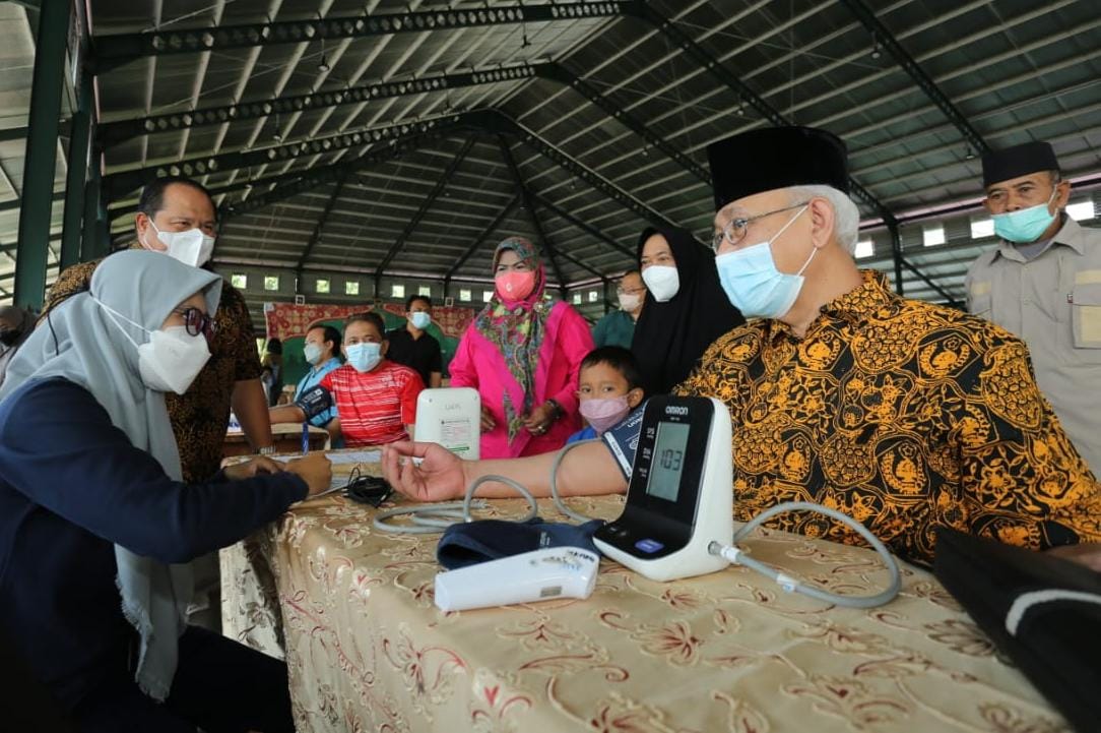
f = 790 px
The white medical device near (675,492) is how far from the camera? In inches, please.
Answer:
It's about 29.1 inches away.
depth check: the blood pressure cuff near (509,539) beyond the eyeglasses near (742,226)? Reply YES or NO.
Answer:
NO
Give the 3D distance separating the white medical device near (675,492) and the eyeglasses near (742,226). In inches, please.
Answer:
That's roughly 17.2 inches.
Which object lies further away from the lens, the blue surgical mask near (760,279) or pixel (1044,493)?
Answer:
The blue surgical mask near (760,279) is the more distant one.
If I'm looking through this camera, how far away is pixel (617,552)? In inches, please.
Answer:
The camera is 28.7 inches from pixel (617,552).
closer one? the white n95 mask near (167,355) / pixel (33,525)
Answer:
Going with pixel (33,525).
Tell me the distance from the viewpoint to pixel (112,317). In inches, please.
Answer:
That's 40.8 inches.
